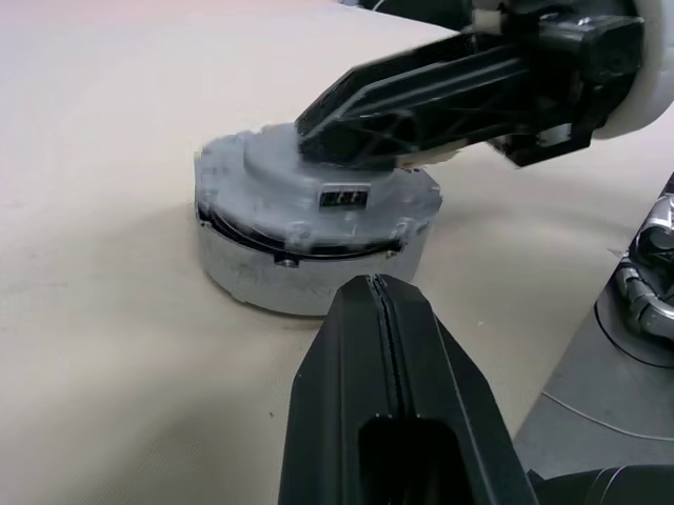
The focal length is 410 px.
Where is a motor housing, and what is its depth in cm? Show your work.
Position in the image: (306, 286)
Endpoints: (194, 186), (417, 266)
Apparent size = √((417 − 194)² + (266 − 186)²) = 237 px
Actual size ≈ 8.1 cm
Distance from the camera = focal length × actual size / apparent size = 410 × 8.1 / 237 = 14.0 cm
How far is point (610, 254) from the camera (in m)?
0.205
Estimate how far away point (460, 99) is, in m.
0.115
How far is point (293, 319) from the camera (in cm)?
14.4
